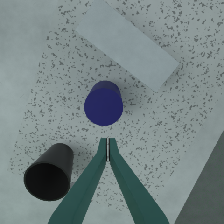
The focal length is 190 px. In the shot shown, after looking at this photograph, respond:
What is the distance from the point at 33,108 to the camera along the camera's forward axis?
13.56 inches

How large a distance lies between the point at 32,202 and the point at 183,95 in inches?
15.40

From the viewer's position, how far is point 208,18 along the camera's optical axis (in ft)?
0.988

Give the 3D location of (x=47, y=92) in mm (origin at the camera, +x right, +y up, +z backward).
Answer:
(-118, 35, -335)

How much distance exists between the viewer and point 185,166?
381 mm

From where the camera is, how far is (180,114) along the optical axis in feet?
1.142

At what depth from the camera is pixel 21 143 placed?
36.6 centimetres

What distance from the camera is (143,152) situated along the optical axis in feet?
1.220

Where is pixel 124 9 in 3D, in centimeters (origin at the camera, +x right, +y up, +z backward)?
(1.9, 16.3, -29.6)

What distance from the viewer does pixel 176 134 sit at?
0.360 m

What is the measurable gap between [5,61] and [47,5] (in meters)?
0.121

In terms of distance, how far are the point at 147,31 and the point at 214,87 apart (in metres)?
0.152

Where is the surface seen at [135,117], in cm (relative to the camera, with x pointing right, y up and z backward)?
(4.3, -0.9, -34.9)

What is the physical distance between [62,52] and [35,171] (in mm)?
212

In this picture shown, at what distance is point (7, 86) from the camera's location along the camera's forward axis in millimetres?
332

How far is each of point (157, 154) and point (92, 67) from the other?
0.210 metres

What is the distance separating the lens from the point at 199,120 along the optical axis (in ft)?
1.153
